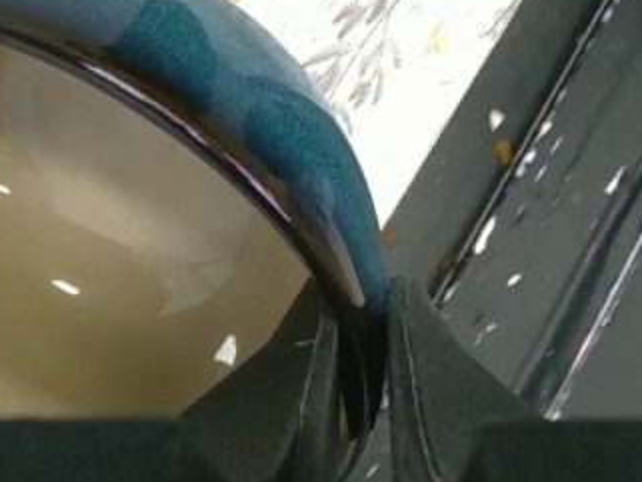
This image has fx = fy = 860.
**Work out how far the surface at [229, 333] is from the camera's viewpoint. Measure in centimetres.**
17.5 centimeters.

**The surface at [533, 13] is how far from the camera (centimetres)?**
35.7 centimeters.

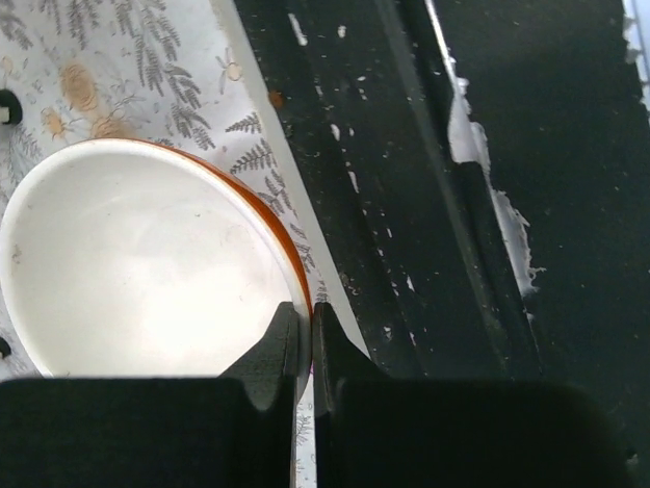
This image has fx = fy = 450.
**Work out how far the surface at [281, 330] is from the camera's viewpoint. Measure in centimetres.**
11.4 centimeters.

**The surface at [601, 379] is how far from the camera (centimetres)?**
20.2 centimeters.

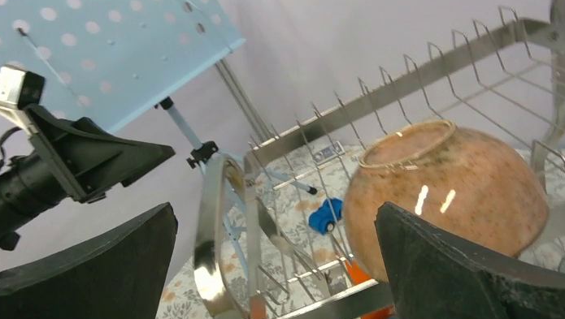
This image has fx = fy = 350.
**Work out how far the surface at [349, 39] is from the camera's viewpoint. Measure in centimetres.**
77.3 centimeters.

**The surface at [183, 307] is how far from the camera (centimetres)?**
82.2 centimeters.

